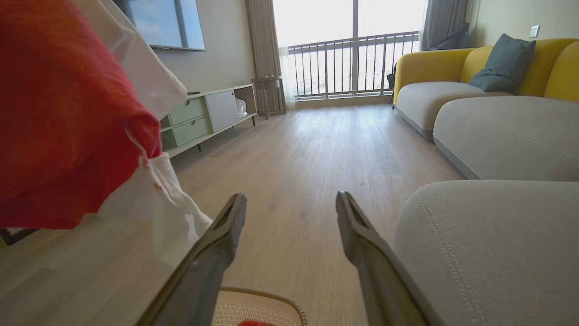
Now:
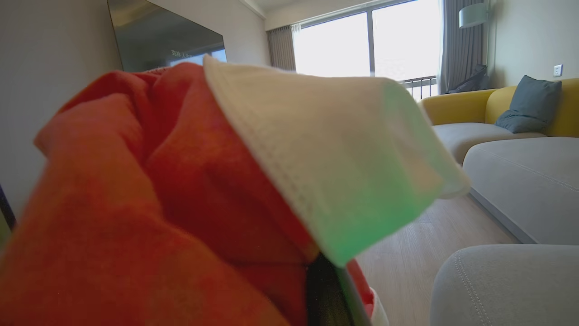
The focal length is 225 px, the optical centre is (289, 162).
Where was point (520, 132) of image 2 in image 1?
[491, 91]
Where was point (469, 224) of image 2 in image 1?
[434, 174]
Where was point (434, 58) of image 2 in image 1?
[418, 12]
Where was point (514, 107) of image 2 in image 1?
[489, 66]
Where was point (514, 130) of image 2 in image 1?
[486, 89]
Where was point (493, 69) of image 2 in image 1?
[474, 27]
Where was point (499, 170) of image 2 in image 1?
[467, 124]
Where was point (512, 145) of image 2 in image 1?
[482, 102]
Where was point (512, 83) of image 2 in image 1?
[491, 43]
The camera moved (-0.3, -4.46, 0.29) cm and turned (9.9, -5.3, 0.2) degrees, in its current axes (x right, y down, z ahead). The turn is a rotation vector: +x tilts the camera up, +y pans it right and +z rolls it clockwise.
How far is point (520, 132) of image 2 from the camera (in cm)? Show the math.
In image 1: (491, 91)
Lens distortion: too large to triangulate
Depth: about 132.7 cm
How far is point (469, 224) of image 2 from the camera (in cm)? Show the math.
In image 1: (434, 174)
Lens distortion: small
Corrected for the turn = (434, 174) rotated by (-9.9, 5.3, -0.2) degrees = (470, 215)
Shift in y = 215 - 224 = -9 px, too small to triangulate
Depth: about 110.2 cm
